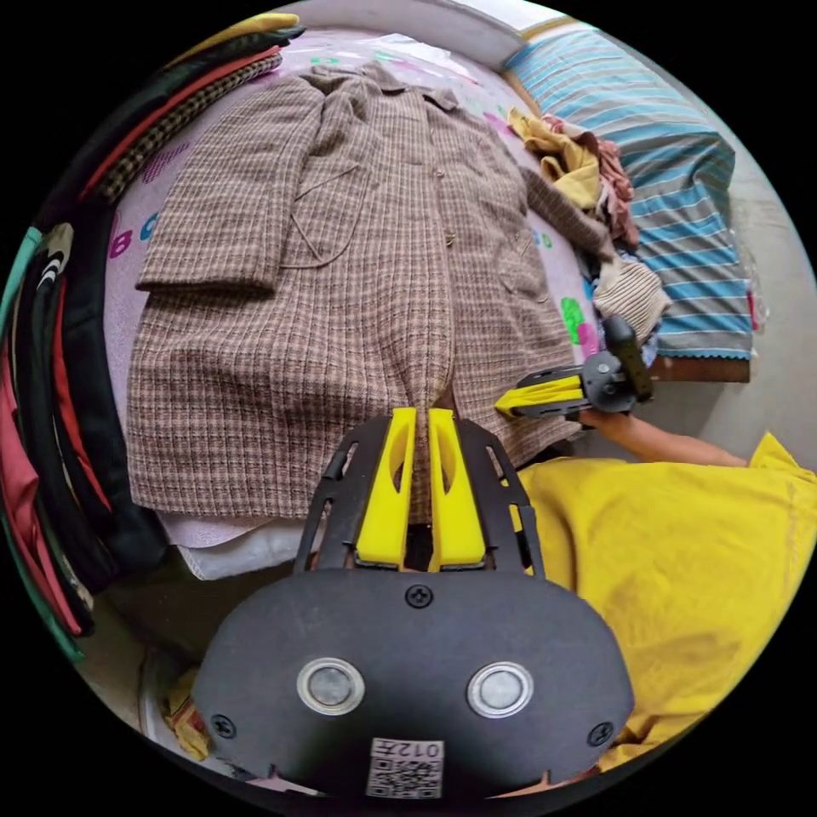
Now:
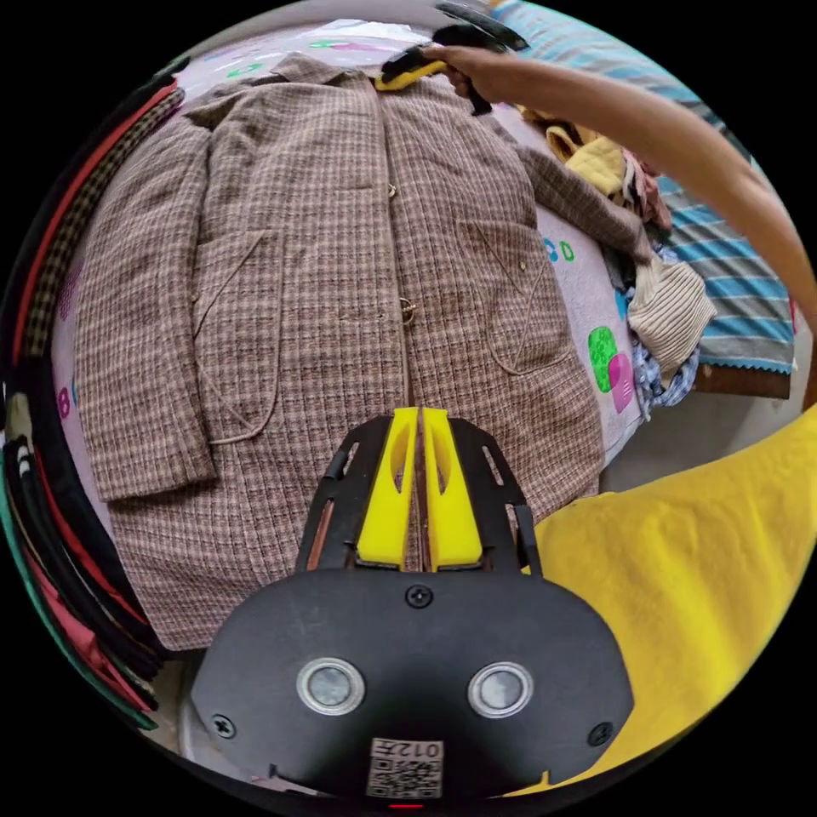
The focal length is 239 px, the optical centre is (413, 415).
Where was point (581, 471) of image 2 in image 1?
hidden
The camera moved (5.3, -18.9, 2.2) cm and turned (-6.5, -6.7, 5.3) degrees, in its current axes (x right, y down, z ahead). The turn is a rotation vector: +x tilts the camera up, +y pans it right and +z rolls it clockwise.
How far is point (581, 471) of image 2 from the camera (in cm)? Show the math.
Match in image 1: hidden, so can't triangulate
Estimated depth ≈ 29.6 cm
